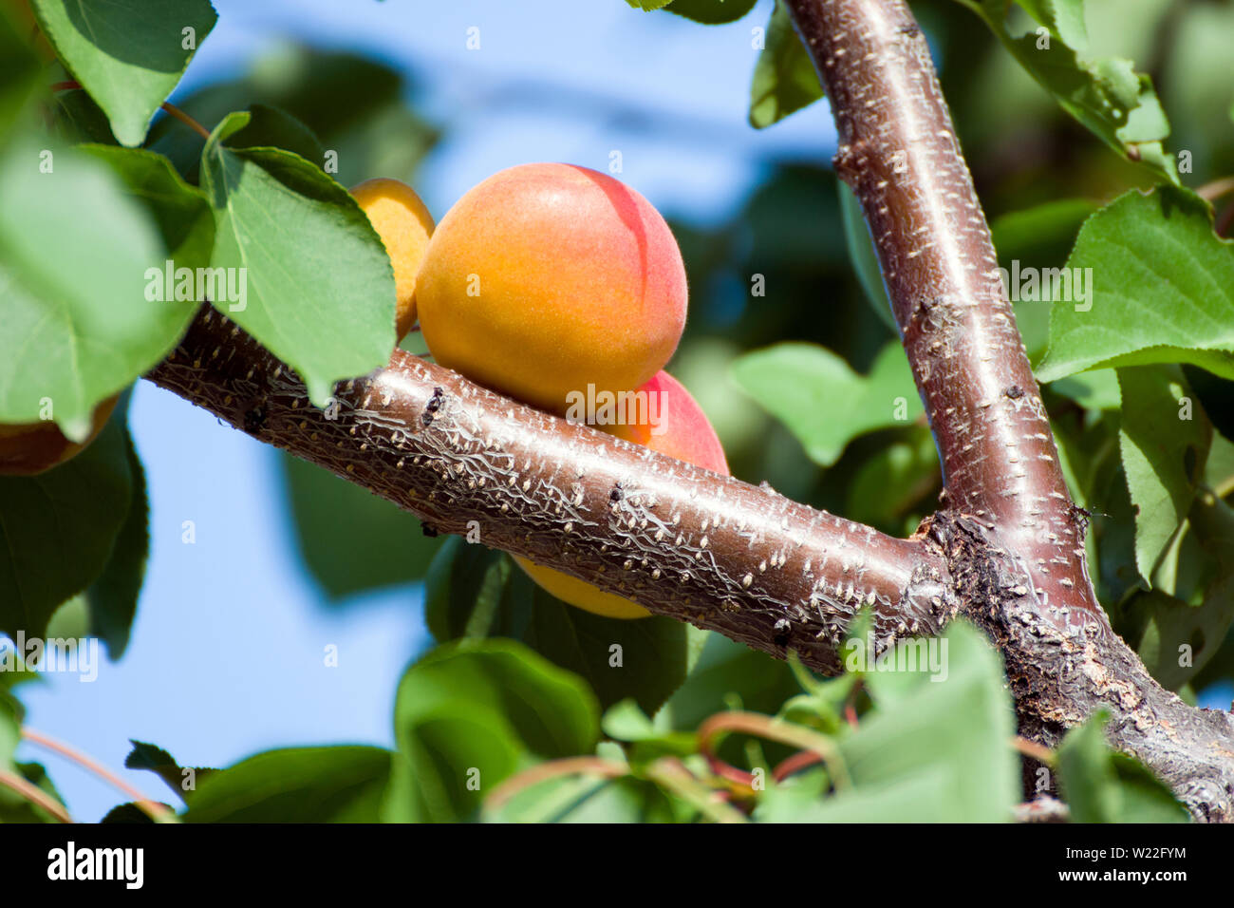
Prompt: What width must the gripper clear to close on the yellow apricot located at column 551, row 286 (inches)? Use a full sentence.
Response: A gripper closing on the yellow apricot located at column 551, row 286 needs an opening of about 1.8 in.

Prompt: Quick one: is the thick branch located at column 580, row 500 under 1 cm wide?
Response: no

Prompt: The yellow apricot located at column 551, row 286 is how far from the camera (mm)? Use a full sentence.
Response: The yellow apricot located at column 551, row 286 lies at roughly 272 mm from the camera.

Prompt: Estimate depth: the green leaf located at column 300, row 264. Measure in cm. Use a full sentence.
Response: In camera coordinates, the green leaf located at column 300, row 264 has a depth of 24.4 cm.

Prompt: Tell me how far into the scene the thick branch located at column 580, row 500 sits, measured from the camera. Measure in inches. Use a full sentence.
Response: The distance between the lens and the thick branch located at column 580, row 500 is 10.7 in.

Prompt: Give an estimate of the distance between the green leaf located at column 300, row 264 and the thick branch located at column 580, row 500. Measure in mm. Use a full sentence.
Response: The real-world distance between the green leaf located at column 300, row 264 and the thick branch located at column 580, row 500 is approximately 63 mm.

